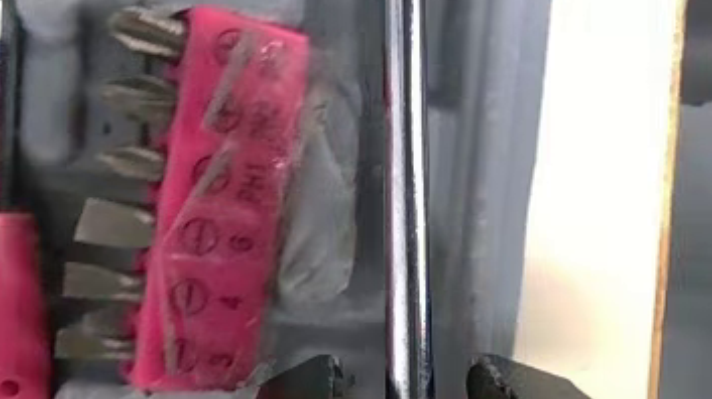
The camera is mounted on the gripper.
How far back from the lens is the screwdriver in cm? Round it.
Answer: 10 cm
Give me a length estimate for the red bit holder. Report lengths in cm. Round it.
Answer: 5 cm
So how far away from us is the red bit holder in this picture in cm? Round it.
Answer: 10 cm
